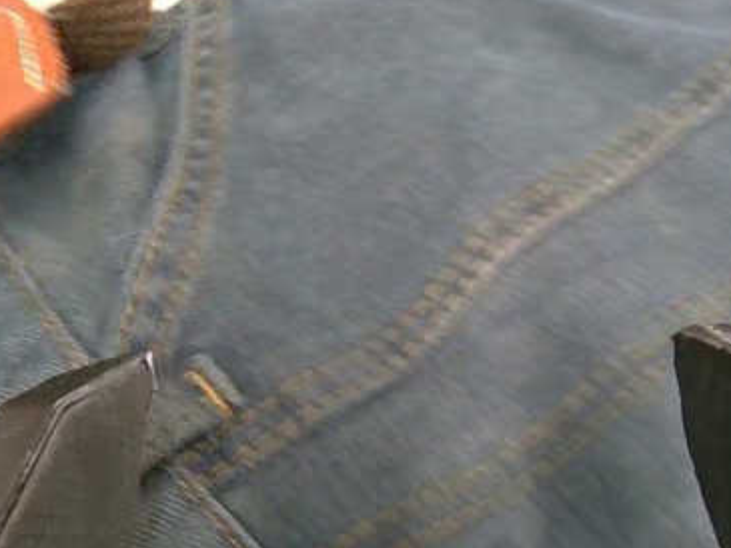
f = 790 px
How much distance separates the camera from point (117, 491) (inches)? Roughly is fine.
4
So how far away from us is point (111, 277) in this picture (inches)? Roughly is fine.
7
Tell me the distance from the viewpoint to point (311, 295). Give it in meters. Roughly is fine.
0.16
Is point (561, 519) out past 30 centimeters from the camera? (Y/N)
N.
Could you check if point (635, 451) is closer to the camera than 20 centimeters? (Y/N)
Y.
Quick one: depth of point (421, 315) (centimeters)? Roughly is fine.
16
